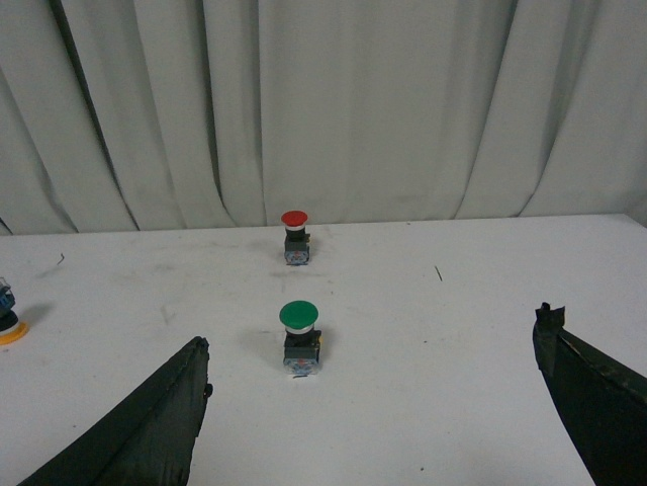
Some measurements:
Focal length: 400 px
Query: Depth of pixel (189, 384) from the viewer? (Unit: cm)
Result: Seen from the camera, pixel (189, 384) lies at a depth of 8.8 centimeters.
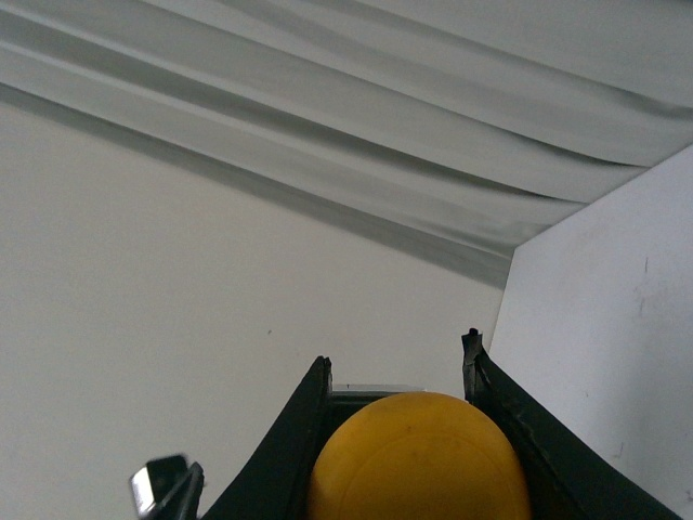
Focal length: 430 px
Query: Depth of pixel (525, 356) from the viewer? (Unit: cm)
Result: Seen from the camera, pixel (525, 356) lies at a depth of 70.3 centimeters.
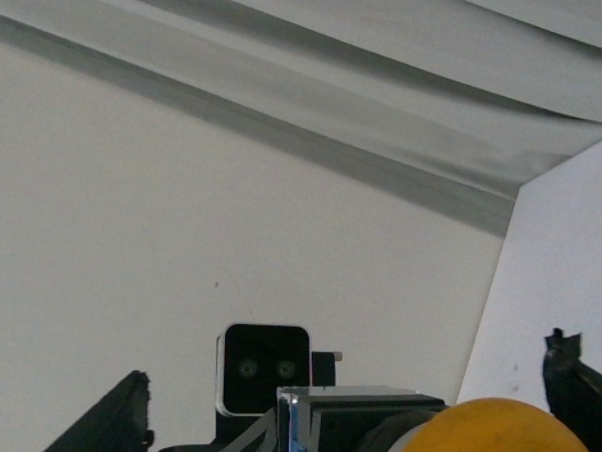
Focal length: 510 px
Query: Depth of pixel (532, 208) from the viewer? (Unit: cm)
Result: Seen from the camera, pixel (532, 208) lies at a depth of 79.5 centimeters.
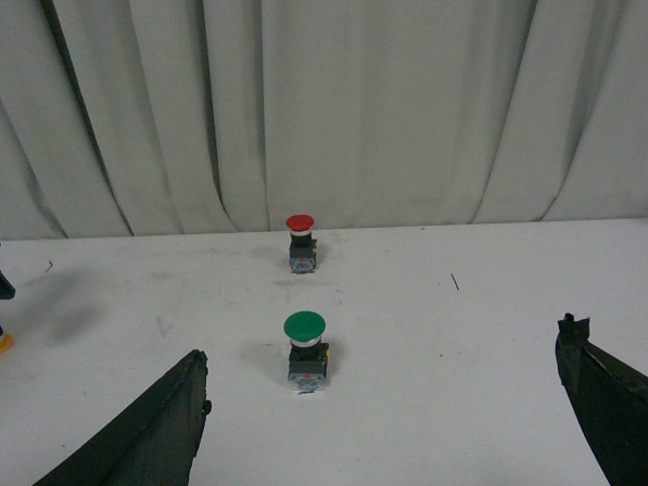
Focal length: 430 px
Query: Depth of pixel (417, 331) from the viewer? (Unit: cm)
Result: Seen from the camera, pixel (417, 331) lies at a depth of 49.8 centimeters.
